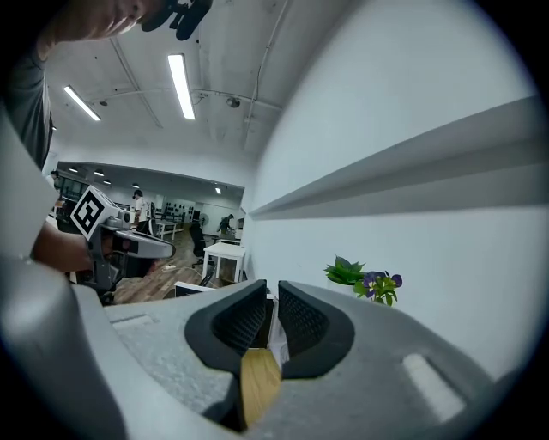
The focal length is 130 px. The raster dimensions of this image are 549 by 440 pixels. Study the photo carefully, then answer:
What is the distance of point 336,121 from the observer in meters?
0.492

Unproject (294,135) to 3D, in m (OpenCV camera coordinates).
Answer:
(0.179, -0.695, 0.976)

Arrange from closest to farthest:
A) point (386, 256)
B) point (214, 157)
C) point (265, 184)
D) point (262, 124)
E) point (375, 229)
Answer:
1. point (386, 256)
2. point (375, 229)
3. point (265, 184)
4. point (262, 124)
5. point (214, 157)

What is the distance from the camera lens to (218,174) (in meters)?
2.810

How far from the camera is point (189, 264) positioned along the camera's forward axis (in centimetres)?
270.4

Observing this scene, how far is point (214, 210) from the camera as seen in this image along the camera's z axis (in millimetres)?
4198

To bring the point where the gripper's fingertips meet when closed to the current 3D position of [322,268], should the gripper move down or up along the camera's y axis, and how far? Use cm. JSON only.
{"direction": "down", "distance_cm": 22.4}

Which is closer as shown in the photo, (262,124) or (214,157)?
(262,124)

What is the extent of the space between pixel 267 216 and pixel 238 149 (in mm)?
2136

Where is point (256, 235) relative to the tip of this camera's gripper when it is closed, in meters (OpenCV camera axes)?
(-0.290, 0.261, 2.248)

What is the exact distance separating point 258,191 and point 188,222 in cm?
336.0

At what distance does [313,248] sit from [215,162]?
9.742ft

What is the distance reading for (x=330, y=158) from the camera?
519 mm

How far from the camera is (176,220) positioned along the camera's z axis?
3961 millimetres

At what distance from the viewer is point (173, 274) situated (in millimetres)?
2043

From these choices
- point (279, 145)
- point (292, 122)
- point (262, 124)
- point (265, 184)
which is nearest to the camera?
point (292, 122)

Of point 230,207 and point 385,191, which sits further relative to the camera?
point 230,207

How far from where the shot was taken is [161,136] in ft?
7.569

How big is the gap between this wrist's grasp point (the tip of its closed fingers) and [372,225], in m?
0.531

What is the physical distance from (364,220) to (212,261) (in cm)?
321.4

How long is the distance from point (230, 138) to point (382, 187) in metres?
3.295

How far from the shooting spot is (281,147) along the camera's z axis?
128.5 cm

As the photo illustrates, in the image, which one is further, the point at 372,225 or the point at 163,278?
the point at 163,278

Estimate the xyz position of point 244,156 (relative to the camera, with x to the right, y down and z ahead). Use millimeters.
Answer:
(-703, -1537, 3036)

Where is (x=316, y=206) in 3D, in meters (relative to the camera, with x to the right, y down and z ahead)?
(0.288, -0.079, 0.833)

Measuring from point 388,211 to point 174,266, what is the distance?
3360 mm

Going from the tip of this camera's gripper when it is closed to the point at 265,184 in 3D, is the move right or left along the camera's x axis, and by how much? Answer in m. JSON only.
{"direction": "left", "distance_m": 0.097}
